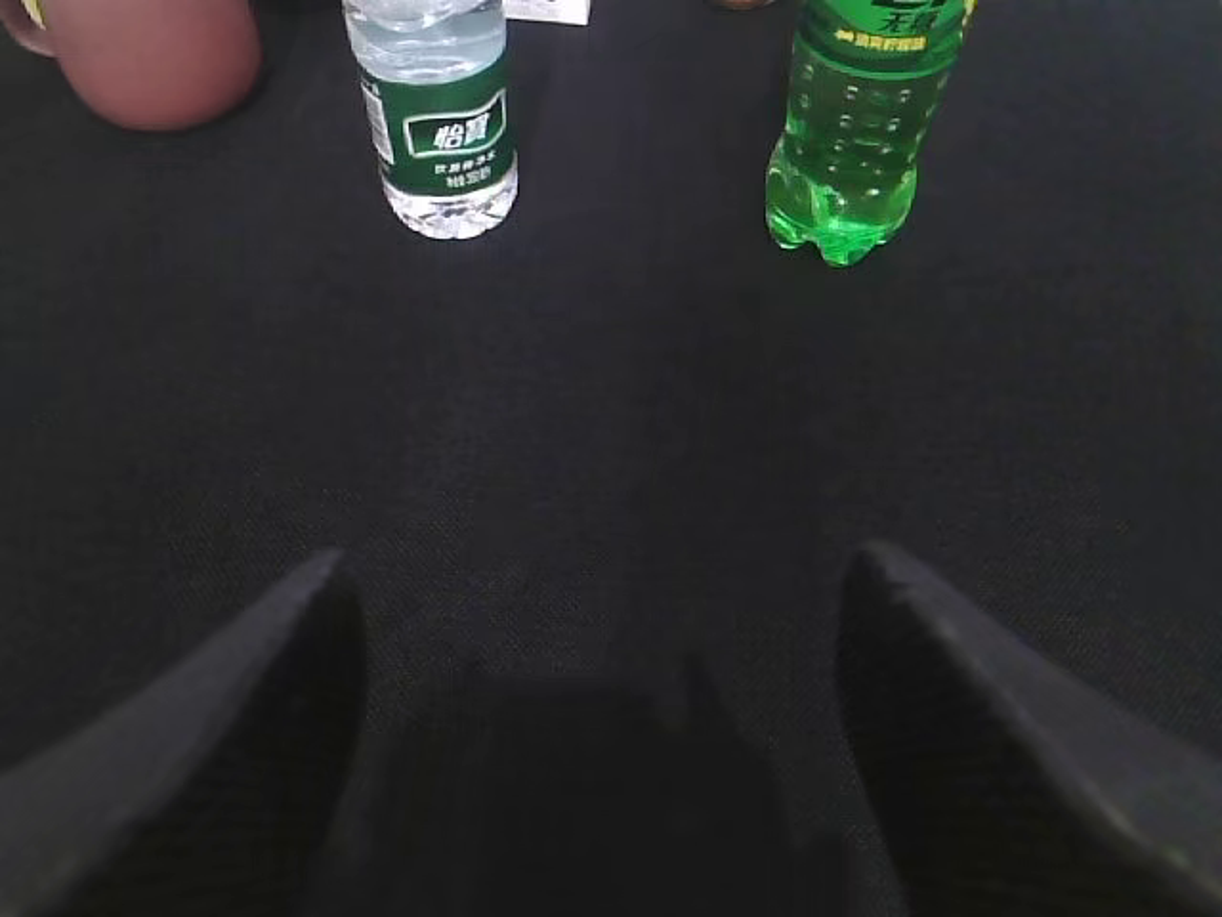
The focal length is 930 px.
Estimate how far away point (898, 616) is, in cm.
9.9
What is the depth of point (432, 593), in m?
0.273
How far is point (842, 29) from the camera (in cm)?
28.3
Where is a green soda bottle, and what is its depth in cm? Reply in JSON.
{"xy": [863, 119], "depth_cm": 30.5}
